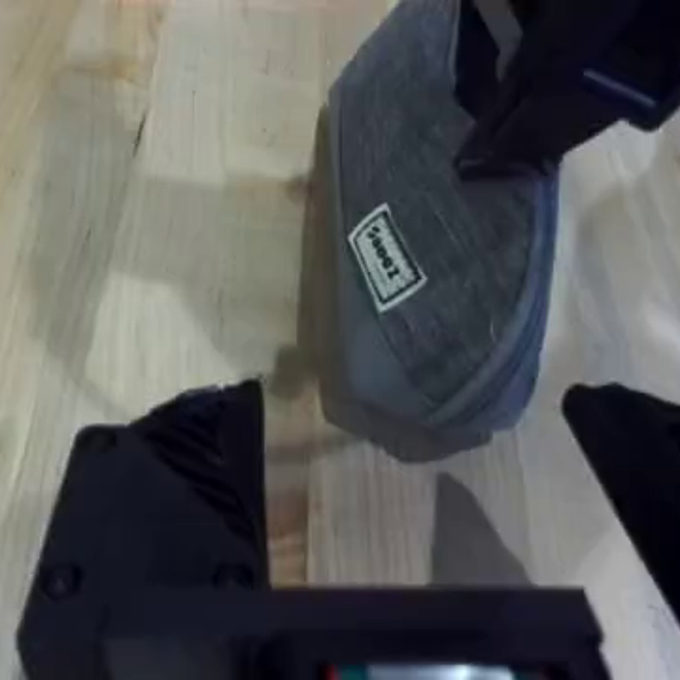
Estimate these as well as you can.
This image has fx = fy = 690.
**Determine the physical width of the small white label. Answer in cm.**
About 1.7 cm, judging by the image.

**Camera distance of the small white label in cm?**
25.0 cm, roughly.

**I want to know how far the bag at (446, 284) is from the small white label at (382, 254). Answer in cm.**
Somewhere around 3.0 cm.

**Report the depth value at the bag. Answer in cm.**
About 23.0 cm.

